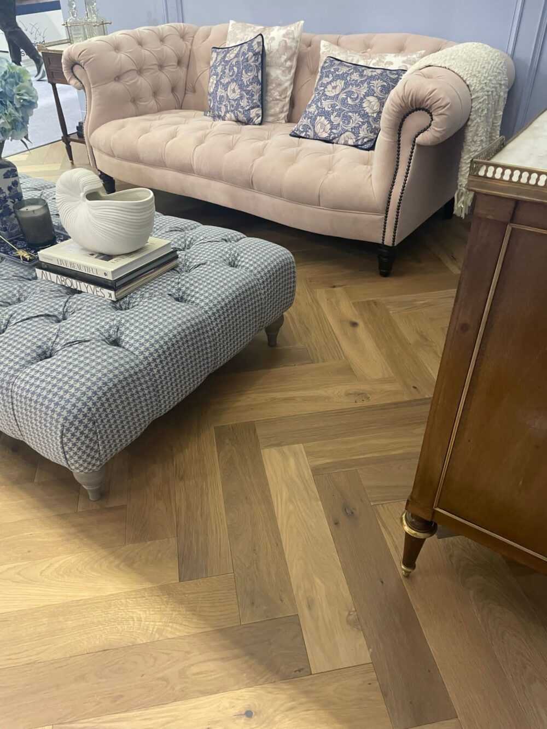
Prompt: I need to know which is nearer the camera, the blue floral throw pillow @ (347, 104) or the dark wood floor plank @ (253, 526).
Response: the dark wood floor plank

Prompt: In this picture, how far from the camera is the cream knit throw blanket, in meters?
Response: roughly 2.77 m

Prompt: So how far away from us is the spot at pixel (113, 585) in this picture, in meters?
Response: roughly 1.94 m

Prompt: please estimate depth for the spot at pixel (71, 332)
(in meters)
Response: roughly 2.08 m

